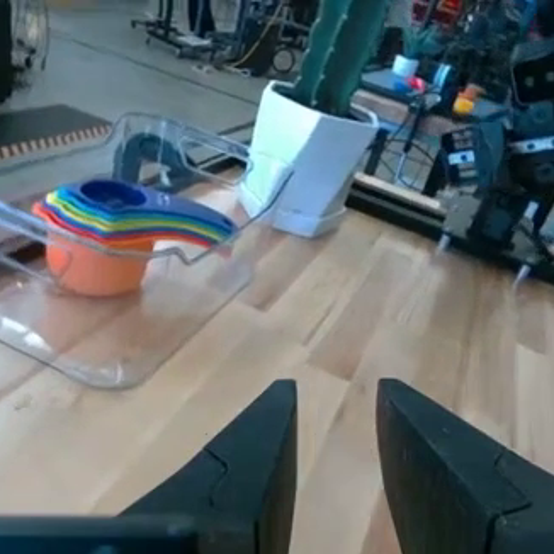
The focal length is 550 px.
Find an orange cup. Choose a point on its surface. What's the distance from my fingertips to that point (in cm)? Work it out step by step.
Where the fingertips would meet: at (344, 407), depth ≈ 11.0 cm
Orange cup: at (97, 274), depth ≈ 41.9 cm
Ahead = object depth - fingertip depth = 41.9 - 11.0 = 30.9 cm
Right of the fingertips ≈ -15.9 cm
Down from the fingertips ≈ -4.7 cm
Distance = √(ahead² + right² + down²) = √(30.9² + (-15.9)² + (-4.7)²) = 35.1 cm
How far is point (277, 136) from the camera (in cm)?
59.6
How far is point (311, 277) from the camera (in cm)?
56.0
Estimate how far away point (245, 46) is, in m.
5.204
